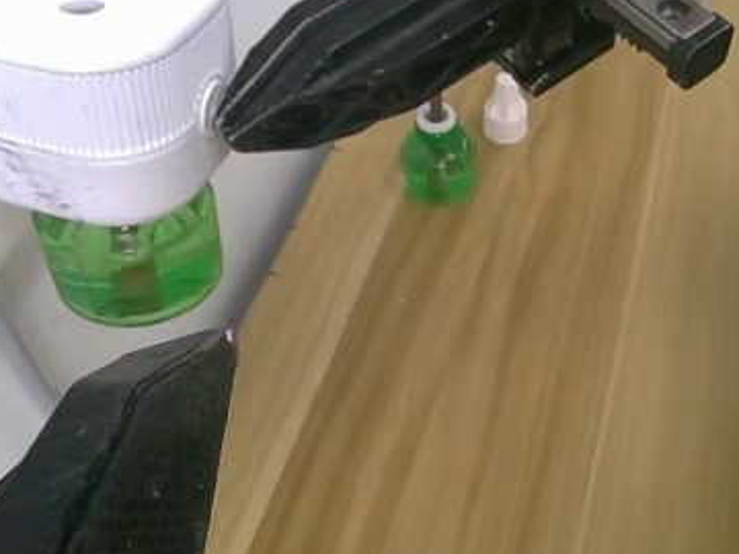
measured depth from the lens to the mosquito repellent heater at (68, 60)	0.152 m.
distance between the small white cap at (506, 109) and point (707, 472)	0.241 m.
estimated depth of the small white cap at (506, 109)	0.488 m.
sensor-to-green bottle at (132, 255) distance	0.187 m.
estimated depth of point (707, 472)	0.358 m.
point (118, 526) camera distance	0.070 m.
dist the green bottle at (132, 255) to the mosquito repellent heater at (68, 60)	0.049 m.
